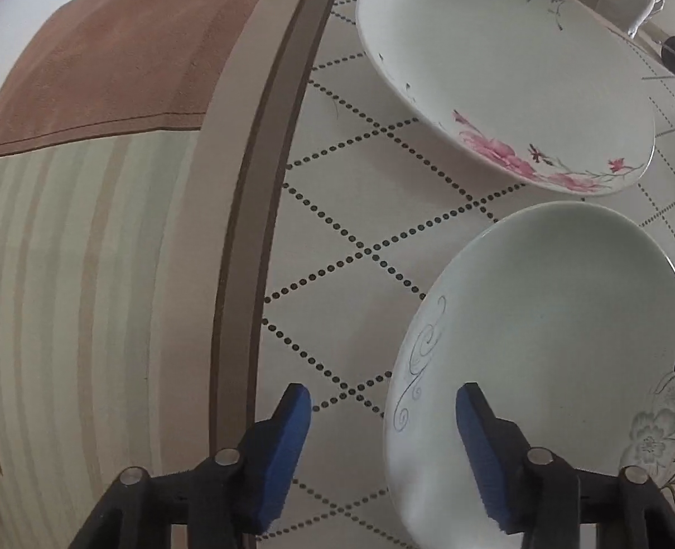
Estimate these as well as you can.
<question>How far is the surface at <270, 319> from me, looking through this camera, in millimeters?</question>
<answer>163 mm</answer>
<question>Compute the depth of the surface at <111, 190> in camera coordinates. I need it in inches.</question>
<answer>6.8 in</answer>
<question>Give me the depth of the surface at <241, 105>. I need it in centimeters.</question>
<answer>17.6 cm</answer>
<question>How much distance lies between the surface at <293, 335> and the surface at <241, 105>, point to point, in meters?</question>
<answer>0.132 m</answer>
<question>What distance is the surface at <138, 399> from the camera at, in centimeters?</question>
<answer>15.8 cm</answer>
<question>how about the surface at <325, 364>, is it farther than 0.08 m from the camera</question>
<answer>yes</answer>
